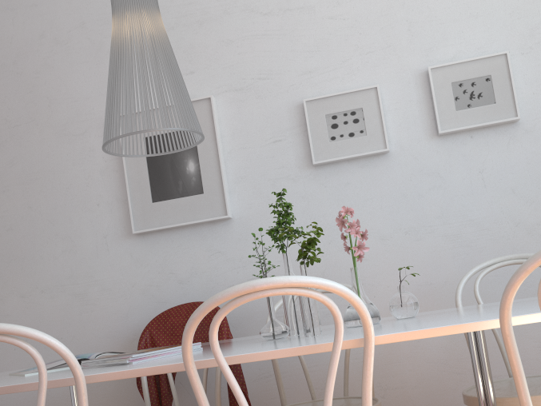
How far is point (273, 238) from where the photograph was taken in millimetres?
2015

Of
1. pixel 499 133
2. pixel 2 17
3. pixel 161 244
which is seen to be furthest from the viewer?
pixel 2 17

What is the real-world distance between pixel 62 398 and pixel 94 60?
1496 millimetres

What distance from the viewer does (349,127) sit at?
290cm

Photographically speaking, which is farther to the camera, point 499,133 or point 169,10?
point 169,10

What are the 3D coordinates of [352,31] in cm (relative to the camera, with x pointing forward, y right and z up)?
(299, 34, 71)

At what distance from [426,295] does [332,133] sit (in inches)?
29.6

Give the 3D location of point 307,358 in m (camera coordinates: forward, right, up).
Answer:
(2.87, 0.15, -0.64)

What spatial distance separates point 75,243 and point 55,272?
16 centimetres

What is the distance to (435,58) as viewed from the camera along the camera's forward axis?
9.57ft

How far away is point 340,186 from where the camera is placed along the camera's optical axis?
2924 mm

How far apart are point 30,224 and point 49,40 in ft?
2.73

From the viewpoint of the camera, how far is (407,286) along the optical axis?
9.28ft

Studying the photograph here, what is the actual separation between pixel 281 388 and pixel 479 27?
1.63 metres

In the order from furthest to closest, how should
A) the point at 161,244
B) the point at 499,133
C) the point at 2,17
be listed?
the point at 2,17 → the point at 161,244 → the point at 499,133

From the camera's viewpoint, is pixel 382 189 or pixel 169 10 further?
pixel 169 10

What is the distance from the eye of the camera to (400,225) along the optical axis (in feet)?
9.39

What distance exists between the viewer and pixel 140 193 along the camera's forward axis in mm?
3029

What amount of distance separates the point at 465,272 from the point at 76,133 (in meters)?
1.77

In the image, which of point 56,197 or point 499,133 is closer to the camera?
point 499,133

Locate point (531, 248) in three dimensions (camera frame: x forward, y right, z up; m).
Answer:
(2.76, 1.01, -0.18)

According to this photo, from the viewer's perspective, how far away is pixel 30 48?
10.7 feet

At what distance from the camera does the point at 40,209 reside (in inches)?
124
